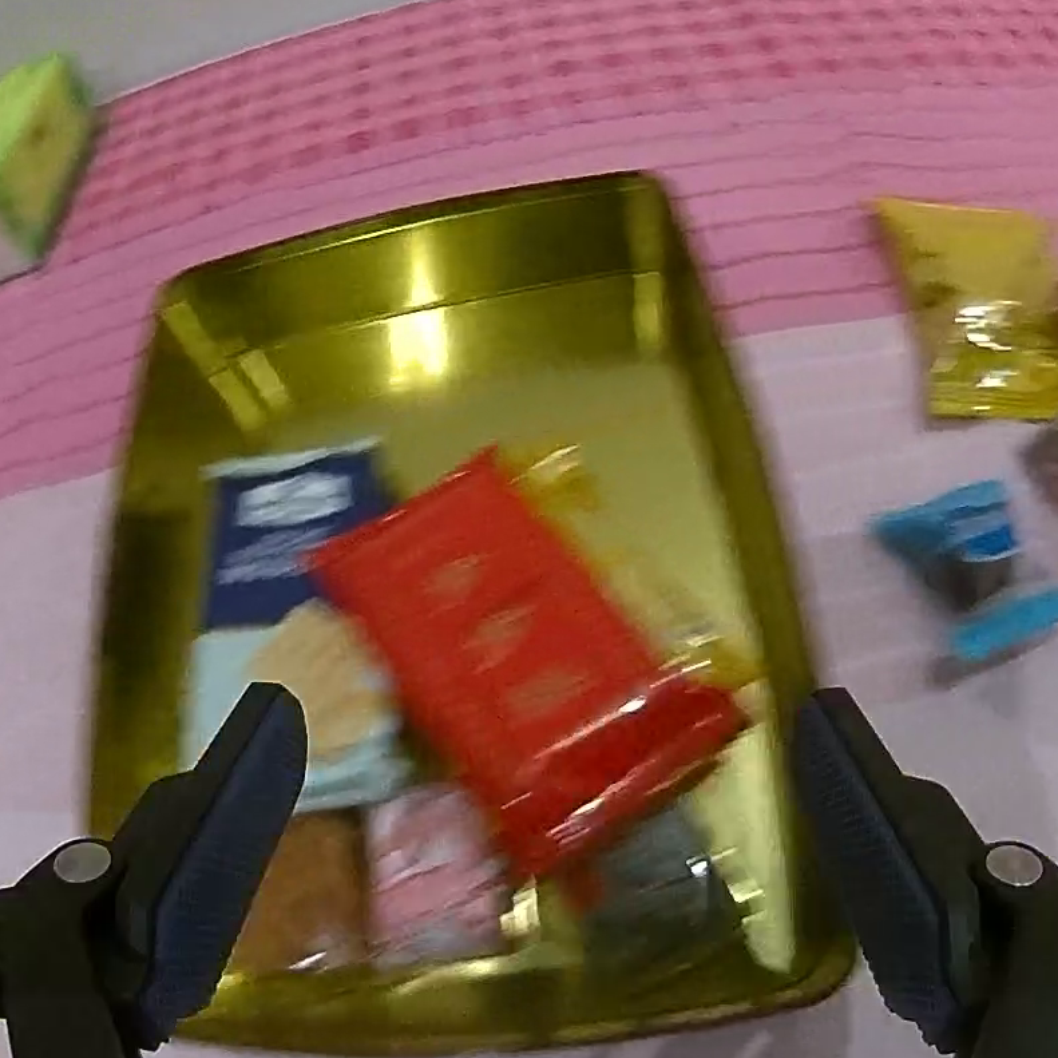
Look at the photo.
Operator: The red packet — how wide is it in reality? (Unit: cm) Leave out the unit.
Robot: 5.6
